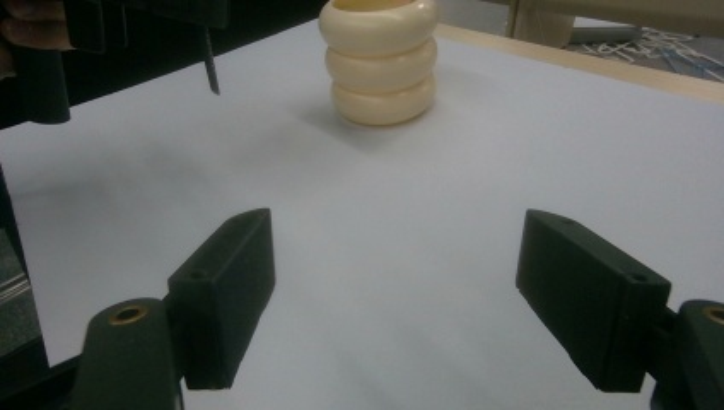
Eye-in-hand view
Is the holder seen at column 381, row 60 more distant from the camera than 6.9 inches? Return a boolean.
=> True
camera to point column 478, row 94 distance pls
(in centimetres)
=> About 37.1 centimetres.
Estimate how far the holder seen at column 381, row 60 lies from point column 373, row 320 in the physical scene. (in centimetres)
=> About 20.6 centimetres.
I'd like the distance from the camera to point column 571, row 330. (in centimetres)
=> About 8.1 centimetres.
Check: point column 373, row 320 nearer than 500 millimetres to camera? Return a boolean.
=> True
